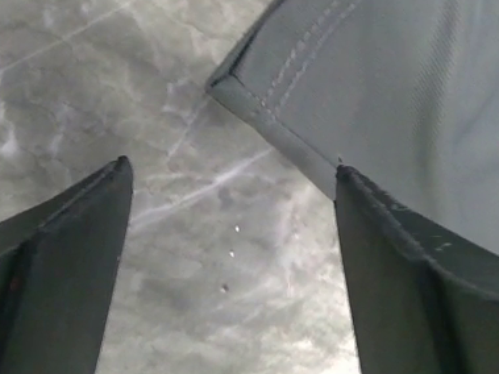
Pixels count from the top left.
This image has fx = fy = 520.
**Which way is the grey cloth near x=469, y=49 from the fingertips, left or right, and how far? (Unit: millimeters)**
Right by 87 millimeters.

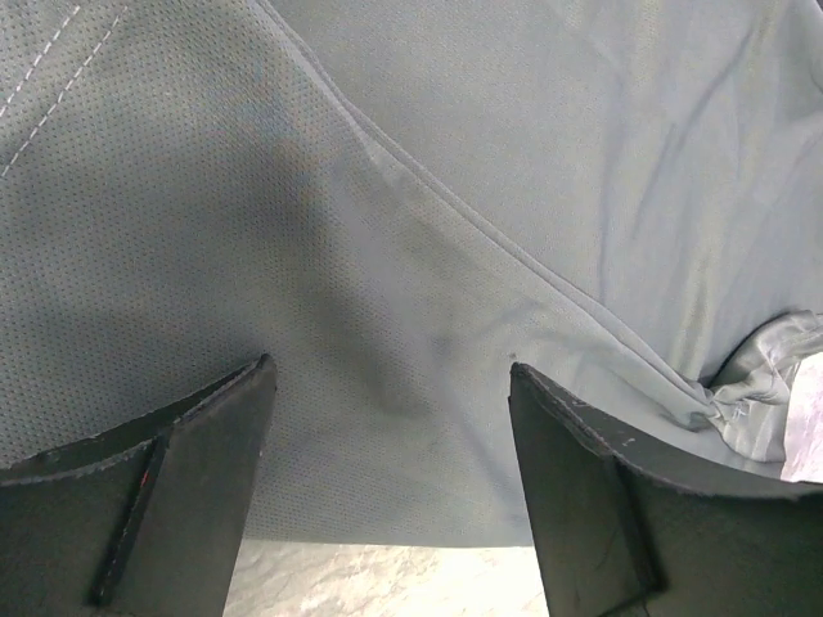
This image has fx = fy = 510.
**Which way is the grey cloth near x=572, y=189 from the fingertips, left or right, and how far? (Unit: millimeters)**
Right by 73 millimeters.

